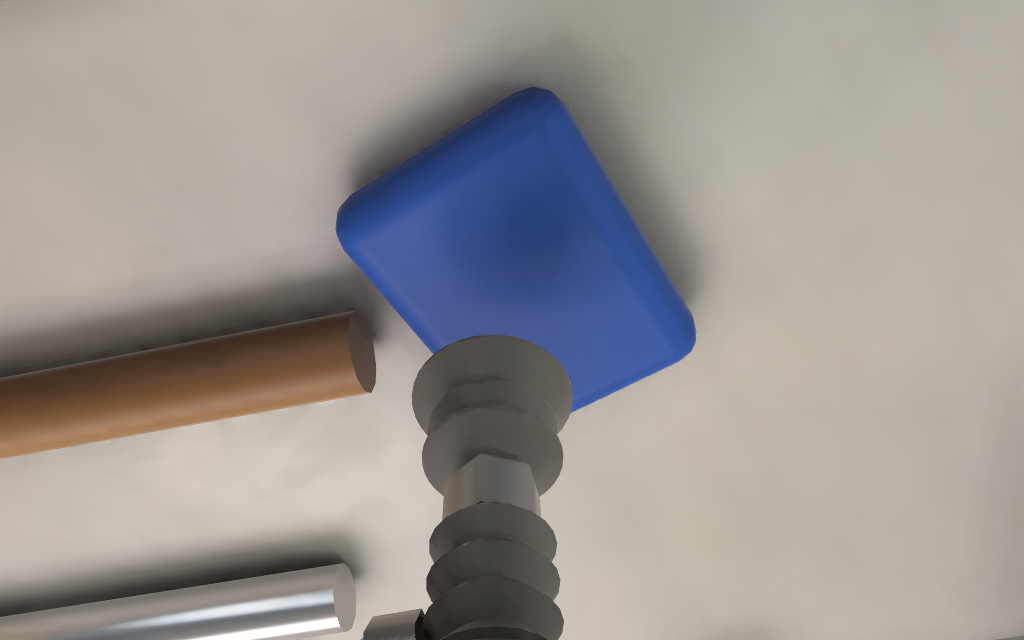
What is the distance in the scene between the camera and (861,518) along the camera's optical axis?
0.636 ft

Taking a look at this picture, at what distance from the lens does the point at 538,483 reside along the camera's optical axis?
114 millimetres

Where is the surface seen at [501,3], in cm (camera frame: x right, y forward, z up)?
(-0.2, 12.5, 4.9)

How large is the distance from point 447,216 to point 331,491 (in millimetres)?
85

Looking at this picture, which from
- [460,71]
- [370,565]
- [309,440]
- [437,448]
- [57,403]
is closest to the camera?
[437,448]

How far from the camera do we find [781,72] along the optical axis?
13.2cm

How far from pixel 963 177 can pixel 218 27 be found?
0.427 ft

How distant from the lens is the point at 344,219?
0.437 ft

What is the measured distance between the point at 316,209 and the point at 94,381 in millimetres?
54

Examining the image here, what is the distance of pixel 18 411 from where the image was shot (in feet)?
0.497

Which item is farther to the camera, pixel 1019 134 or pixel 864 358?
pixel 864 358

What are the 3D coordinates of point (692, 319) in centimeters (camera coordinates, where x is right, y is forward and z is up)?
(3.4, 14.9, 0.0)

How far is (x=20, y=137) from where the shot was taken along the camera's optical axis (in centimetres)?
13.6

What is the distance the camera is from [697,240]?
5.89 inches

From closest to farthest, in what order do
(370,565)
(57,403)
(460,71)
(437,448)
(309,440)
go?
(437,448)
(460,71)
(57,403)
(309,440)
(370,565)

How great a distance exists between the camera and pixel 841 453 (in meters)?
0.181

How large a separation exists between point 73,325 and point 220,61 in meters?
0.065

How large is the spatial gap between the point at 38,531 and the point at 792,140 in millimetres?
189

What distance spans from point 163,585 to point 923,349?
0.617ft

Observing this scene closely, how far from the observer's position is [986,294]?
15.8cm

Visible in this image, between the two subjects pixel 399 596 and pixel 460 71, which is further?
pixel 399 596

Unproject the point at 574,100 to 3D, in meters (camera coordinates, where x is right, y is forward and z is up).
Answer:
(0.010, 0.134, 0.037)
